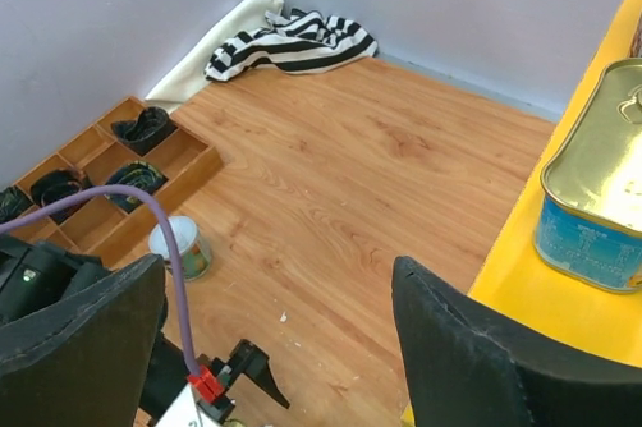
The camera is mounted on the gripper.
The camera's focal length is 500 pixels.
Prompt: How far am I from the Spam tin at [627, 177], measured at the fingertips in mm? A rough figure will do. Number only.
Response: 147

